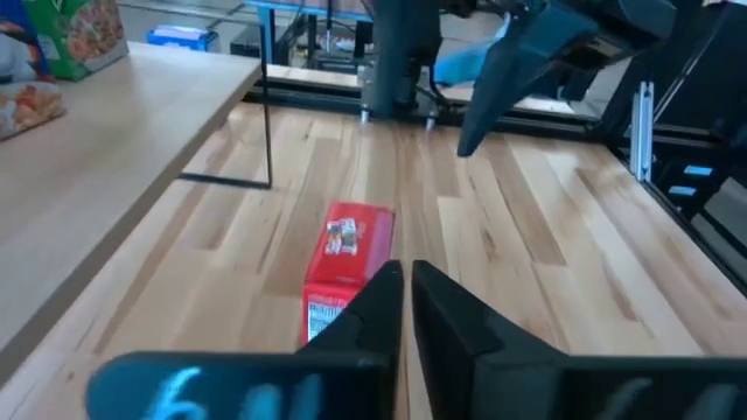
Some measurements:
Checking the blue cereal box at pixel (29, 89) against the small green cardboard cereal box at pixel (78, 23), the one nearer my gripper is the blue cereal box.
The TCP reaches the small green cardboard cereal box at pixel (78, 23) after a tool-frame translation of 227 millimetres to the left, 93 millimetres up and 206 millimetres forward.
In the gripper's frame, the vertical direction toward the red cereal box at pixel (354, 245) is down.
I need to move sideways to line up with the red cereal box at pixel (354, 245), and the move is 22 millimetres to the left.
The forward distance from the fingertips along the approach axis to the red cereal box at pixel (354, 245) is 94 millimetres.
